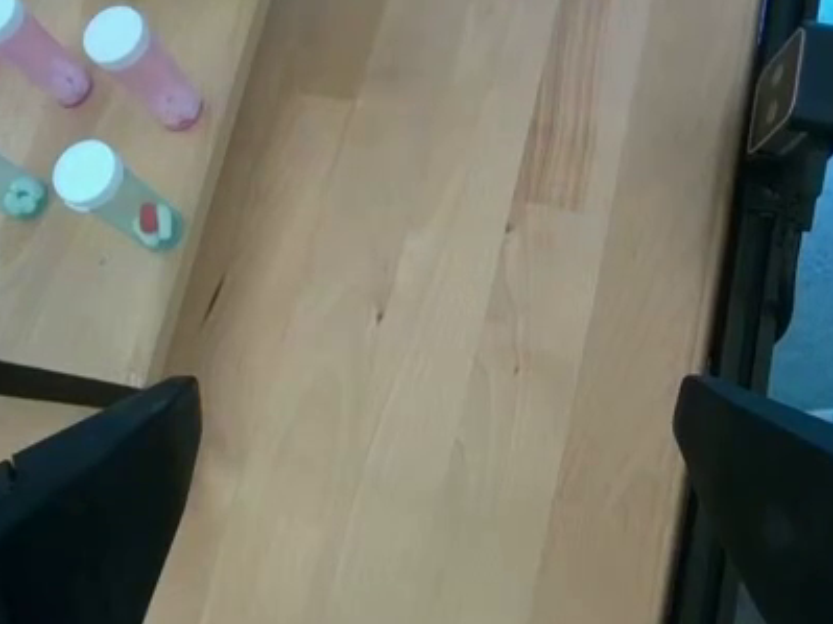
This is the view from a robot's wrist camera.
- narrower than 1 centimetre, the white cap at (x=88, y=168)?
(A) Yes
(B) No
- (B)
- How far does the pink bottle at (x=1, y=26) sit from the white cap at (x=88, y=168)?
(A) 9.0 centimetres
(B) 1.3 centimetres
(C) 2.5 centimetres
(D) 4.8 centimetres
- (A)
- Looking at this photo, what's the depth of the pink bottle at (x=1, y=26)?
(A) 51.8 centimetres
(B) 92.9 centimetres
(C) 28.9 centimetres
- (C)
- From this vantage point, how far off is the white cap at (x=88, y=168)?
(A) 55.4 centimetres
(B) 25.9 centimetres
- (B)
